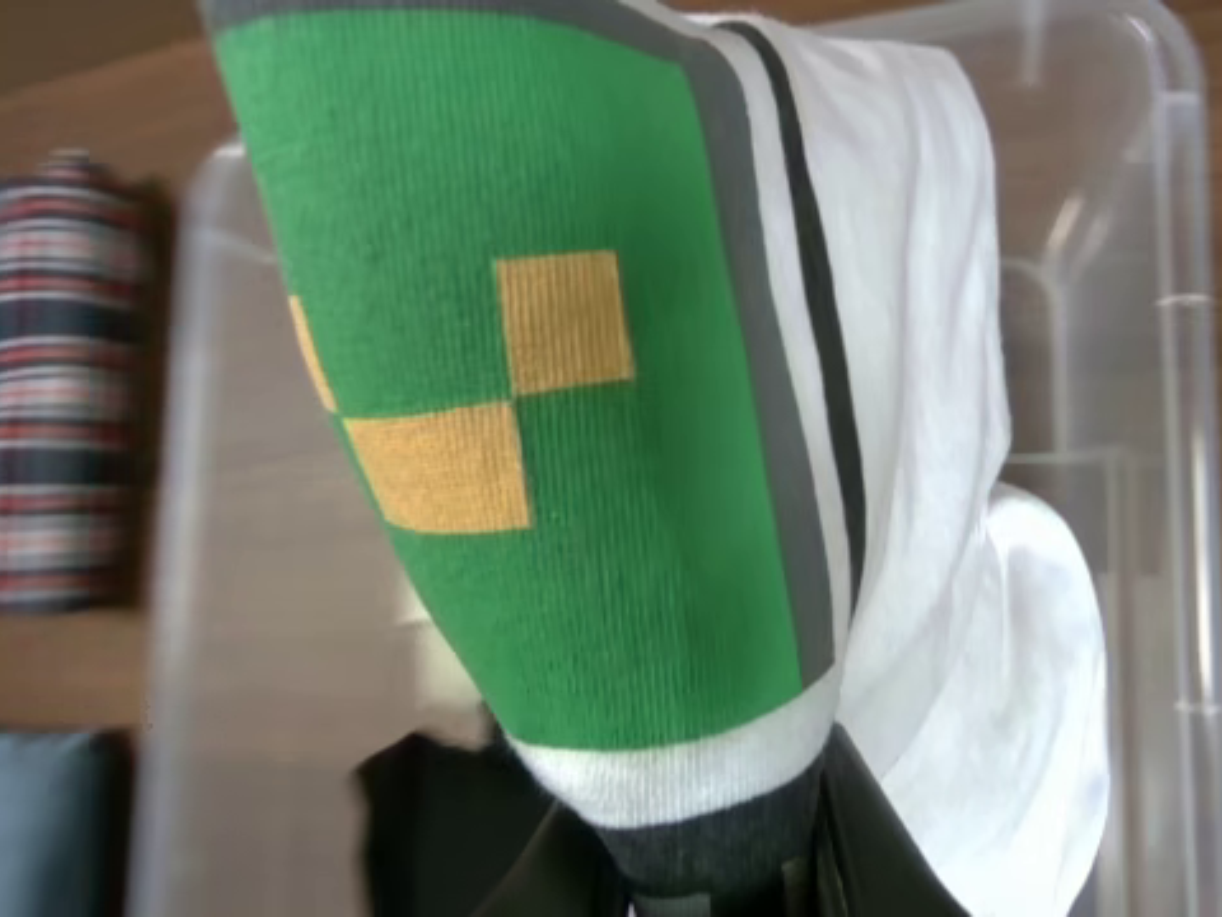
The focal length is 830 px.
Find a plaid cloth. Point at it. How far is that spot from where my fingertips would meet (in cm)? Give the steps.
Where the fingertips would meet: at (731, 759), depth: about 9.5 cm
Plaid cloth: at (36, 255), depth: about 39.4 cm
Ahead = object depth - fingertip depth = 39.4 - 9.5 = 29.9 cm
Right of the fingertips: about -33.5 cm
Down from the fingertips: about -13.1 cm
Distance = sqrt(ahead^2 + right^2 + down^2) = sqrt(29.9^2 + (-33.5)^2 + (-13.1)^2) = 46.8 cm
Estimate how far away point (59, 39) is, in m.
0.454
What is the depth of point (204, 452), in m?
0.249
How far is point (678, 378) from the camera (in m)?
0.065
